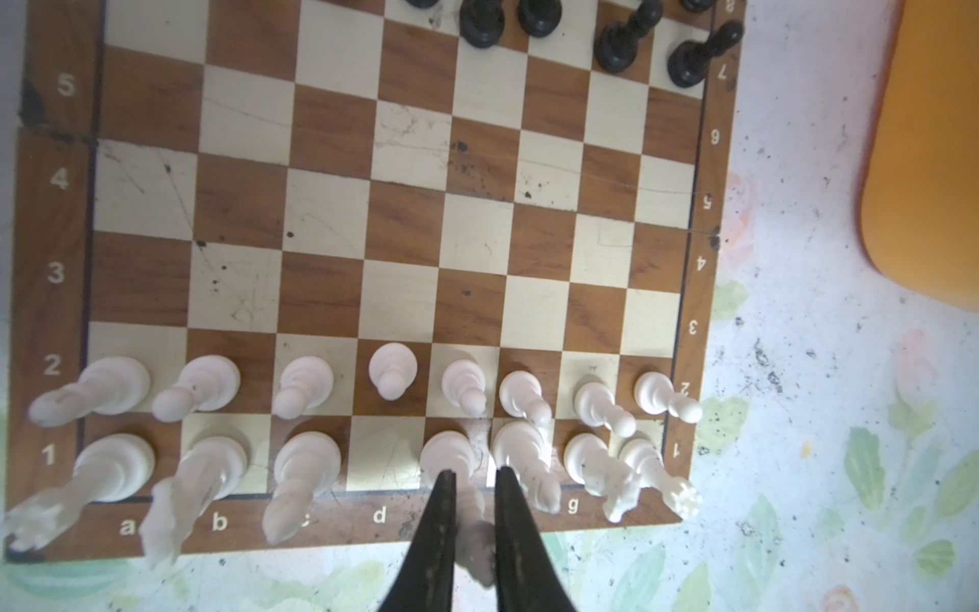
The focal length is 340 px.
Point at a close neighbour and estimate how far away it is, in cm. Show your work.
Position in the image: (521, 450)
Edge pixels: (502, 427), (559, 509)
Size in pixels = sqrt((559 - 502)**2 + (509 - 427)**2) = 100 px
Physical size ~ 3.3 cm
Depth = focal length * physical size / size in pixels = 340 * 3.3 / 100 = 11.2 cm
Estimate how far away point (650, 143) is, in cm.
13.8
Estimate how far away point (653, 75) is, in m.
0.137
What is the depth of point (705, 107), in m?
0.143
